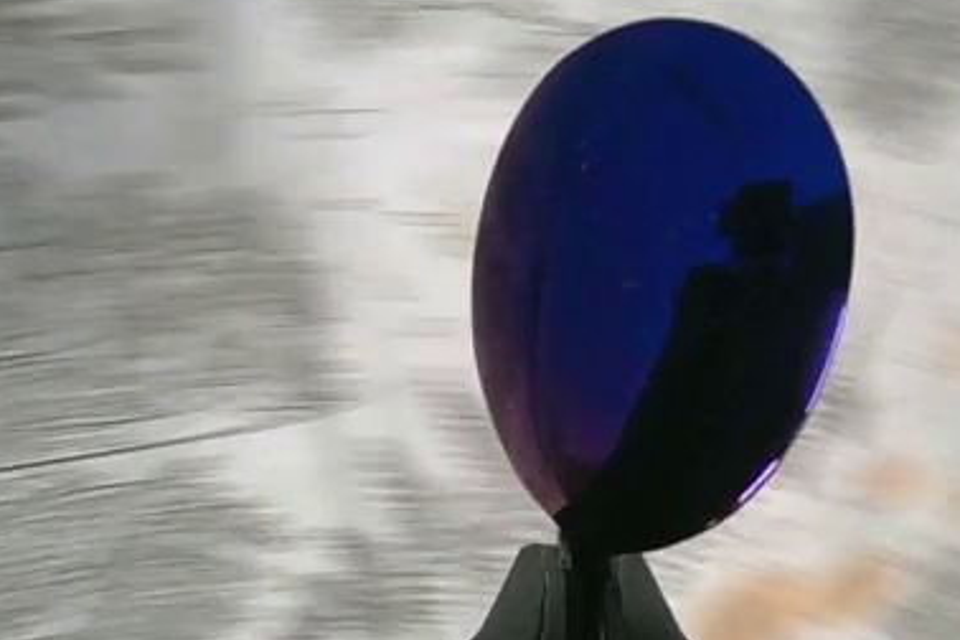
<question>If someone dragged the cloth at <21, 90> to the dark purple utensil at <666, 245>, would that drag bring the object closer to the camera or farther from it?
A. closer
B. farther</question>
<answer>A.</answer>
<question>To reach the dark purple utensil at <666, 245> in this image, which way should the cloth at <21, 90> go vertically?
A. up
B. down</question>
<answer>B.</answer>
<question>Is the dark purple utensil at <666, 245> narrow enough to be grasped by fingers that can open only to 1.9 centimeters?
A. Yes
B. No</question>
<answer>B.</answer>
